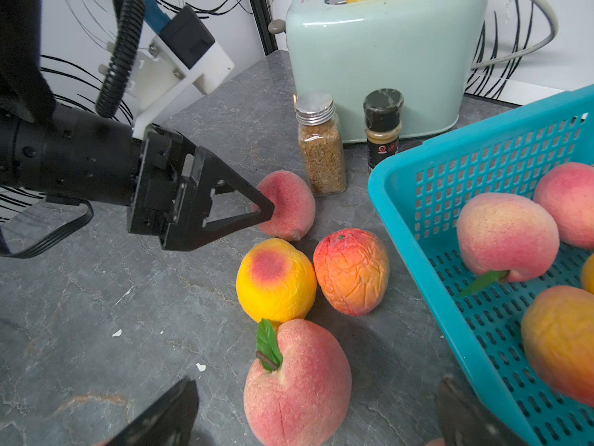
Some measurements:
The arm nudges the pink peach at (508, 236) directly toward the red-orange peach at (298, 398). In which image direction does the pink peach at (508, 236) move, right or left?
left
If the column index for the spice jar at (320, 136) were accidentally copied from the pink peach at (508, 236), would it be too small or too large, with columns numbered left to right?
too large
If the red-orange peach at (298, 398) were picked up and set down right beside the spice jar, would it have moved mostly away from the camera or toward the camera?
away from the camera
